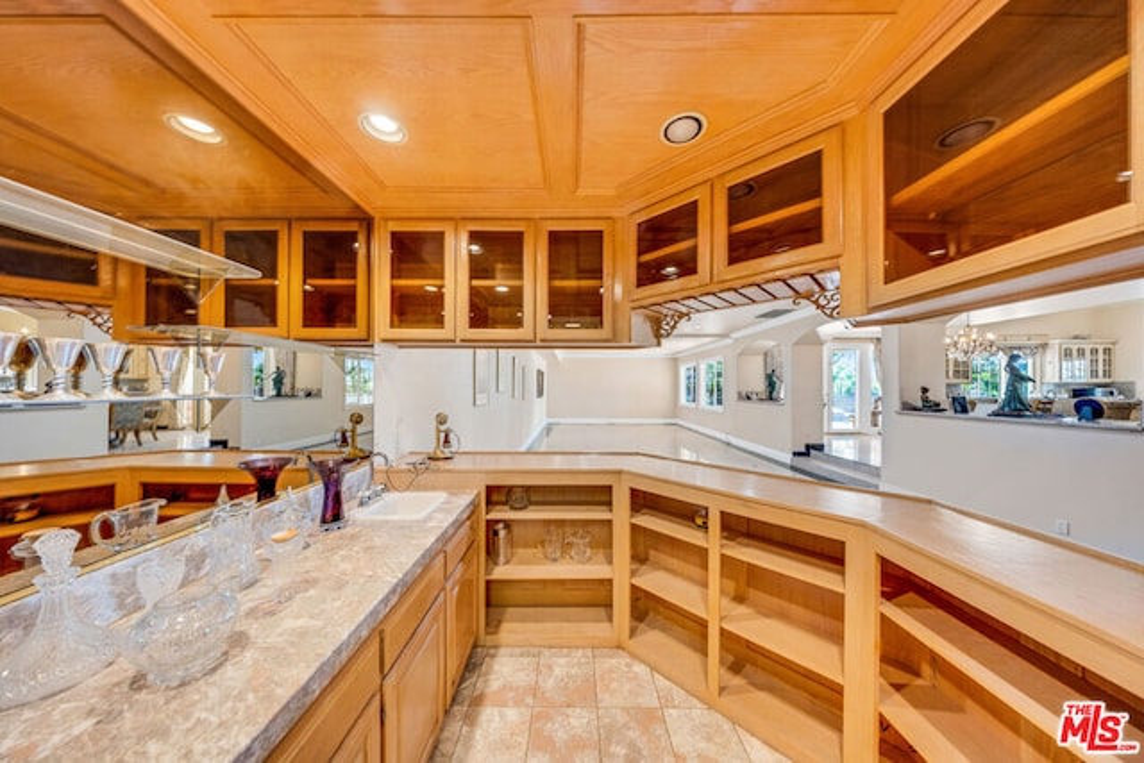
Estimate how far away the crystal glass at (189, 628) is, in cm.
80.1
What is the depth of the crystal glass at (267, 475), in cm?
151.9
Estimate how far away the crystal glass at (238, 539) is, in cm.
114.0
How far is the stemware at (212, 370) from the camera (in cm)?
138.5
